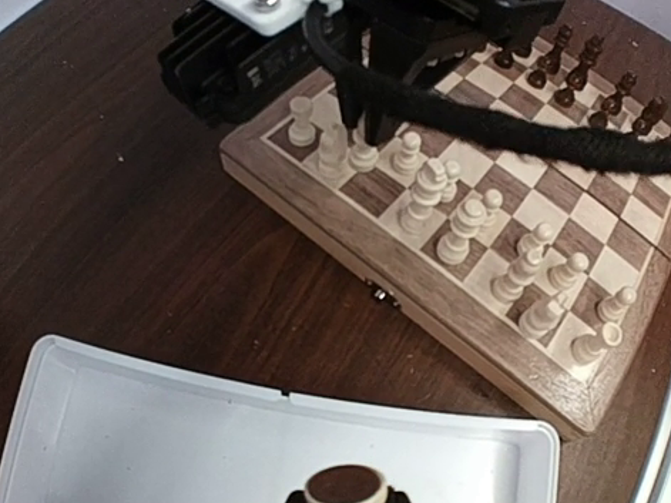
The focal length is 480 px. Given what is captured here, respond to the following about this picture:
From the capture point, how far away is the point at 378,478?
0.085 metres

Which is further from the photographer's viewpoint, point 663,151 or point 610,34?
point 610,34

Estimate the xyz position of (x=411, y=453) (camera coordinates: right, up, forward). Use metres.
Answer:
(0.040, -0.106, 0.235)

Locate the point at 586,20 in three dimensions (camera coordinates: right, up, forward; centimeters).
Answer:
(28.4, 26.5, 45.4)

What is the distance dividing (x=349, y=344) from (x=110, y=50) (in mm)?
342

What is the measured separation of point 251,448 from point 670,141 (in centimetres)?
23.0

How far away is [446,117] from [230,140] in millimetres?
245

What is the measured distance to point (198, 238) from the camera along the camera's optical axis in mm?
296

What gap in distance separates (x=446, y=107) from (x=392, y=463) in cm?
20.5

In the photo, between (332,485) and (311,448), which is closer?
(332,485)

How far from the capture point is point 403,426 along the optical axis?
22.7 centimetres

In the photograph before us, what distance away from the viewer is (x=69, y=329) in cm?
26.2

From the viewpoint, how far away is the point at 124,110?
348 mm

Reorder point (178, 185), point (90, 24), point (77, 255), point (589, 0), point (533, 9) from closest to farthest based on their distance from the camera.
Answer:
1. point (533, 9)
2. point (77, 255)
3. point (178, 185)
4. point (90, 24)
5. point (589, 0)

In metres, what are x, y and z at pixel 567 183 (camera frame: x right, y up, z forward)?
(0.159, 0.048, 0.301)

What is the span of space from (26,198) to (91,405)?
170mm

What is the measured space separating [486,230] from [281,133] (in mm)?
145

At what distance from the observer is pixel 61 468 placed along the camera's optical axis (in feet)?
0.720

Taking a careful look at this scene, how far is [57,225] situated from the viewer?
29.6cm

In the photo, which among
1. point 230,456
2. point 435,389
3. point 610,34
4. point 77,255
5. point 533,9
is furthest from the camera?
point 610,34

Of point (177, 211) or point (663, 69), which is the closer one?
point (177, 211)

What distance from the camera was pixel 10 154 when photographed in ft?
1.066

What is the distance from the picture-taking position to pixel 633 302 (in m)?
0.260
